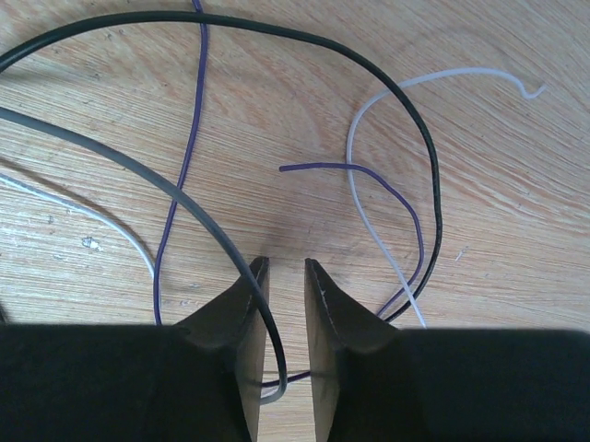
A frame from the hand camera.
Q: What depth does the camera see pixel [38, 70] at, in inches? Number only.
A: 3.8
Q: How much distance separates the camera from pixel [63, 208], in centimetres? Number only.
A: 11.6
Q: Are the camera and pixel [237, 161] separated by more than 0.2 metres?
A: No
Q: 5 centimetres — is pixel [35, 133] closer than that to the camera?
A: No
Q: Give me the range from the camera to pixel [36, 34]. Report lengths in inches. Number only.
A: 3.7
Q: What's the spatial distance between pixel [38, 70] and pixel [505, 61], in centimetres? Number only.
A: 16.3
